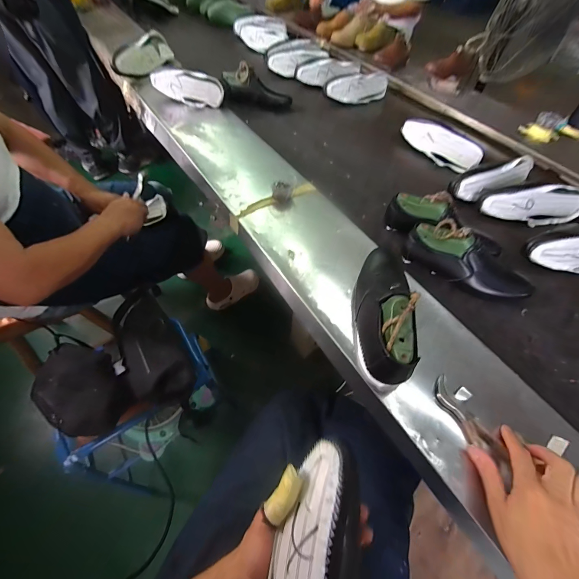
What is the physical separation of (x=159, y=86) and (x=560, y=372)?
1390 mm

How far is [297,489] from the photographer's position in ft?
1.04

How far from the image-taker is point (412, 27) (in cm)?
191.7

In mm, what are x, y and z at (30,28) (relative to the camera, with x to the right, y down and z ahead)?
(-1235, -1245, 1332)

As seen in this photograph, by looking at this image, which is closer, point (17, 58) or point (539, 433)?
point (539, 433)

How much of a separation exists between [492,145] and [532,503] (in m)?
1.12

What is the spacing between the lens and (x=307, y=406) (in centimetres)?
57.6

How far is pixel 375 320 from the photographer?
0.45 meters

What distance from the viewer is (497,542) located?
1.114 ft

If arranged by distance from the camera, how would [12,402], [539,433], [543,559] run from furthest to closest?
[12,402]
[539,433]
[543,559]

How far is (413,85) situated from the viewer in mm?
1207

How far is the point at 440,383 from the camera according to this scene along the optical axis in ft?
1.47

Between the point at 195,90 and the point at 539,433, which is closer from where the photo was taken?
the point at 539,433

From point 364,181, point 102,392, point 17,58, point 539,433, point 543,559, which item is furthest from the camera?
point 17,58

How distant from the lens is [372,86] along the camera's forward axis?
1133 mm

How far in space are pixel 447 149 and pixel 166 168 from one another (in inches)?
64.48

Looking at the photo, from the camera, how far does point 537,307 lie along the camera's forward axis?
61.4 centimetres

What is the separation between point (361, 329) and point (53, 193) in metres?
0.79

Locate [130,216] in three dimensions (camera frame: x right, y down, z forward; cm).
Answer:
(-38.8, -17.9, 68.1)

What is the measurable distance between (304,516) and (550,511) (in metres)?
0.28

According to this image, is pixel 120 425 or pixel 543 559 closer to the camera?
pixel 543 559

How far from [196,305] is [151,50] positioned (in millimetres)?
1068

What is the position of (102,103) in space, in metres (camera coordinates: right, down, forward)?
(-1.150, -1.142, 1.718)
